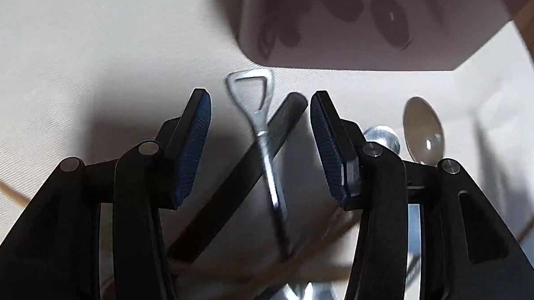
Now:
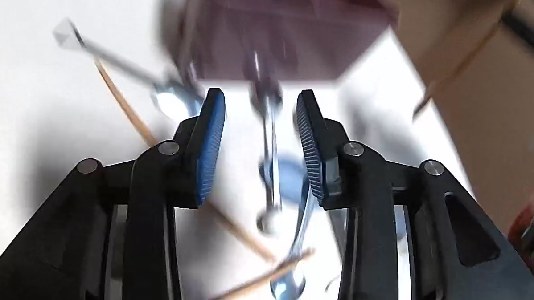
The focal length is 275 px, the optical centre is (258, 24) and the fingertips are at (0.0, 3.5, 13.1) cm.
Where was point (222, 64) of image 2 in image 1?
[303, 30]
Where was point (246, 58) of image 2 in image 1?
[342, 20]
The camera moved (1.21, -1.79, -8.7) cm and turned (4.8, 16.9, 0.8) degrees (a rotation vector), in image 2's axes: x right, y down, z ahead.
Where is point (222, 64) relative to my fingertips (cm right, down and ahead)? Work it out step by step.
Same point in image 1: (303, 30)
Lens distortion: small
Without the rotation = (303, 30) rotated by (-4.8, -16.9, -0.8) degrees = (221, 53)
Disparity in y = 53 − 64 = -11 px
Pixels from centre = 53 − 24 = 29 px
Depth = (focal length × move down − pixels from centre × move ahead) / disparity = (275 × (-1.79) − 29 × (-8.7)) / (-11) = (-492.25 − (-252.3)) / (-11) = -239.95 / (-11) = 21.8 cm
Right of the camera = (x − centre x) × depth / focal length = (222 − 258) × 21.8 / 275 = -2.9 cm
Down from the camera = (y − centre y) × depth / focal length = (64 − 24) × 21.8 / 275 = 3.2 cm
From the fingertips = (right, down, depth) − fingertips = (-2.9, 3.2, 21.8) − (0.0, 3.5, 13.1) = (-2.9, -0.3, 8.7) cm
Between the fingers? no
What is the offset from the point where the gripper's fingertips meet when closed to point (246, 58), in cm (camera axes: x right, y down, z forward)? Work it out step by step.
Same point in image 1: (342, 20)
Lens distortion: small
Without the rotation = (342, 20) rotated by (-4.8, -16.9, -0.8) degrees = (259, 42)
Disparity in y = 42 − 58 = -16 px
Pixels from centre = 42 − 24 = 18 px
Depth = (focal length × move down − pixels from centre × move ahead) / disparity = (275 × (-1.79) − 18 × (-8.7)) / (-16) = (-492.25 − (-156.6)) / (-16) = -335.65 / (-16) = 21.0 cm
Right of the camera = (x − centre x) × depth / focal length = (246 − 258) × 21.0 / 275 = -0.9 cm
Down from the camera = (y − centre y) × depth / focal length = (58 − 24) × 21.0 / 275 = 2.6 cm
From the fingertips = (right, down, depth) − fingertips = (-0.9, 2.6, 21.0) − (0.0, 3.5, 13.1) = (-0.9, -0.9, 7.9) cm
Between the fingers? no
